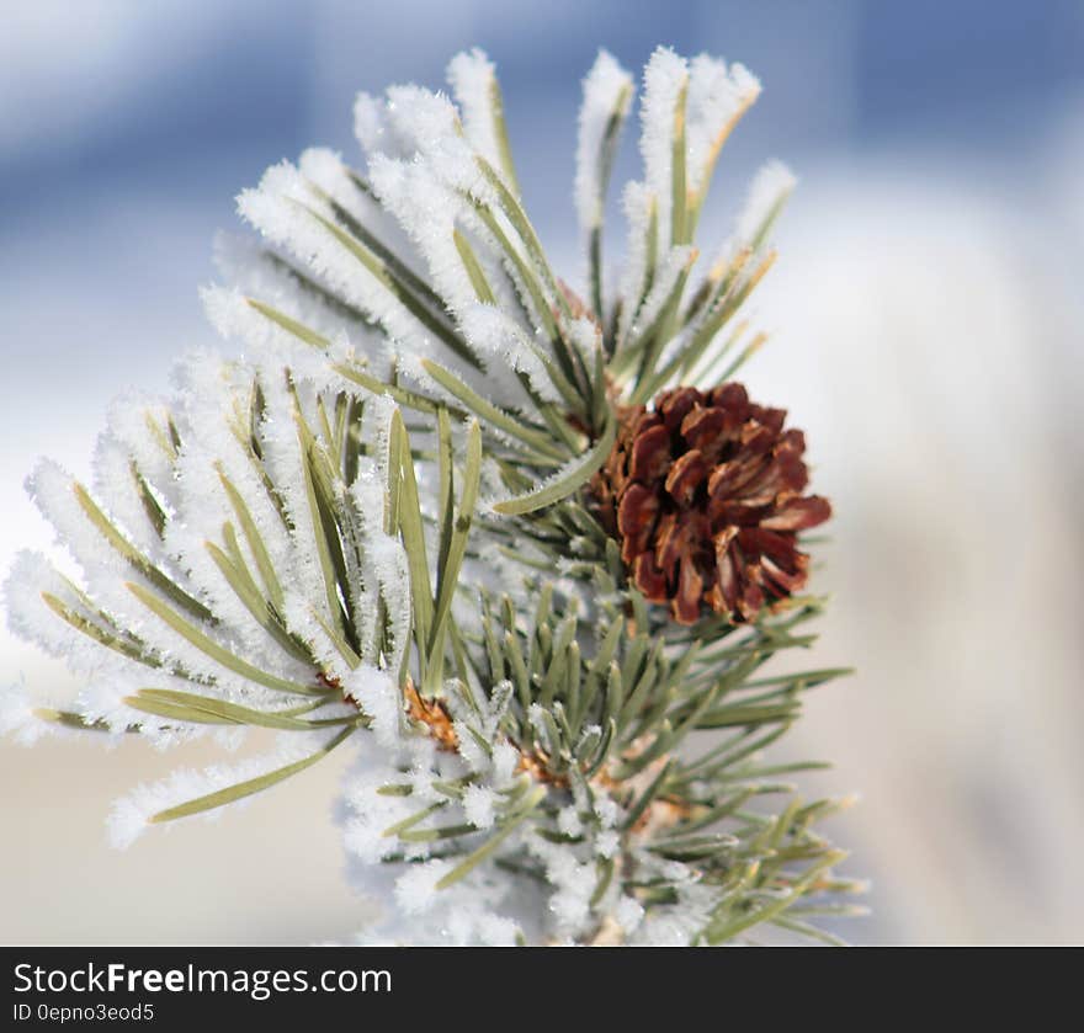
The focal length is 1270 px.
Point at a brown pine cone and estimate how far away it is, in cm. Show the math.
Pixel: (710, 501)
Edge pixels: (660, 393), (756, 612)
Span in pixels = √((756 − 660)² + (612 − 393)²) = 239 px
Physical span ≈ 3.7 cm
Distance from the camera = focal length × physical span / span in pixels = 1270 × 3.7 / 239 = 19.7 cm
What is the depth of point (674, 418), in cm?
19.6
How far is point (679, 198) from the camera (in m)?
0.196
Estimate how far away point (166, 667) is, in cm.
17.2
